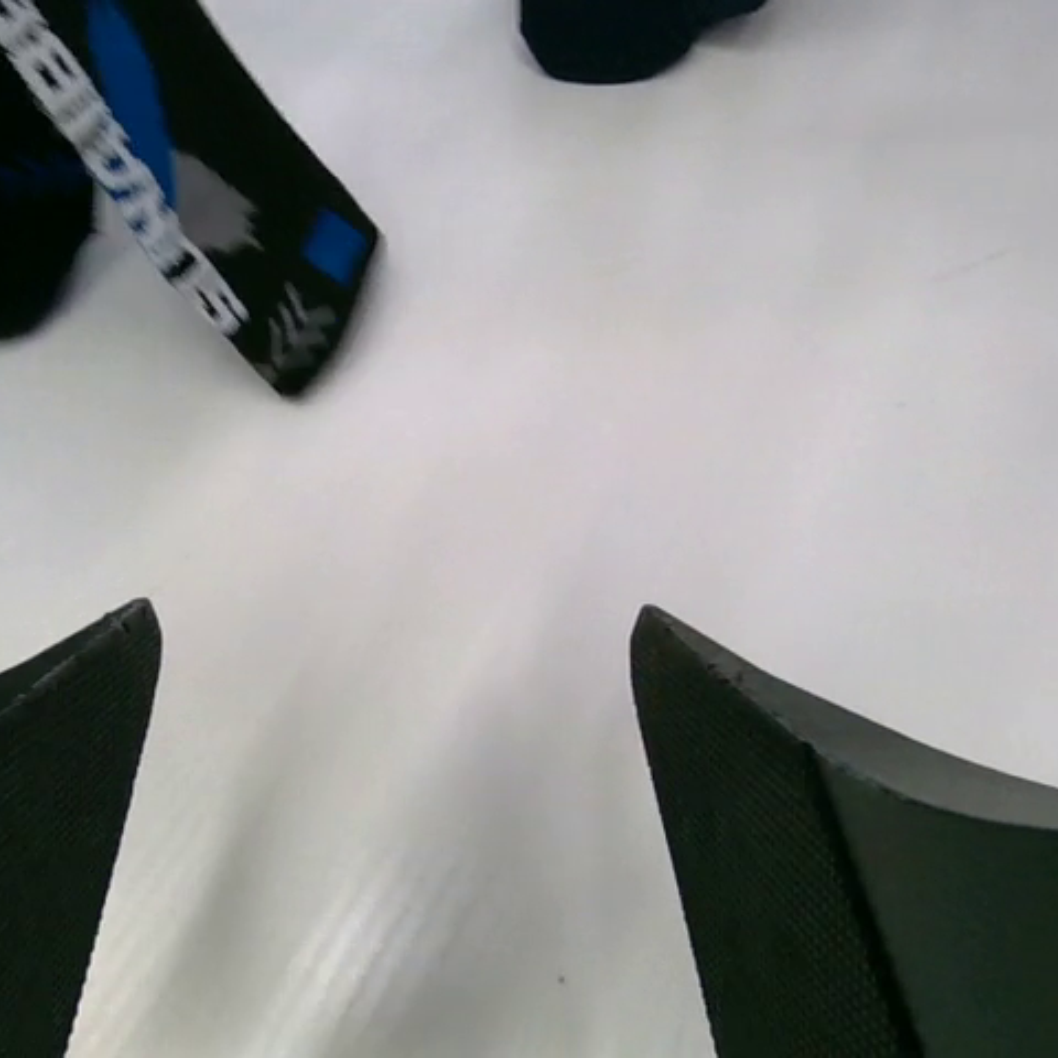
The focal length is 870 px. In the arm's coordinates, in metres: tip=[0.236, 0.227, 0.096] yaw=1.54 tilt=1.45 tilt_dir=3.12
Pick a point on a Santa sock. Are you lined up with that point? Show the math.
Santa sock: at (589, 42)
Where the gripper would land if lowered straight down: (408, 773)
Error right in the picture: about 0.073 m
Error up in the picture: about 0.290 m
Picture right, in the arm's axes = (cos(yaw), sin(yaw)) = (cos(1.54), sin(1.54)) = (0.031, 1.000)
Picture up, in the arm's axes = (-sin(yaw), cos(yaw)) = (-1.000, 0.031)
Move = error right * picture right + error up * picture up = 0.073 * (0.031, 1.000) + 0.290 * (-1.000, 0.031) = (-0.288, 0.082) m
New position = tip + move = (0.236, 0.227) + (-0.288, 0.082) = (-0.052, 0.309) m
Distance to move = sqrt((-0.288)^2 + 0.082^2) = 0.299 m
Lined up (within 0.02 m)? 0.299 >= 0.02, so no
